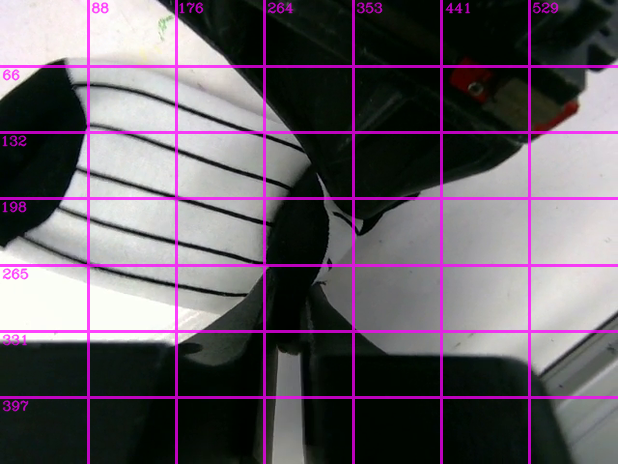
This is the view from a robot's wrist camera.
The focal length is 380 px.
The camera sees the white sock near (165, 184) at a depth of 0.153 m.
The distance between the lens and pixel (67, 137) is 0.148 m.
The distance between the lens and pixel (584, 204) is 0.170 m.
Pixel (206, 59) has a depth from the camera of 0.154 m.
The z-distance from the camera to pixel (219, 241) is 0.154 m.
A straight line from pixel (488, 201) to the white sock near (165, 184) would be 0.138 m long.
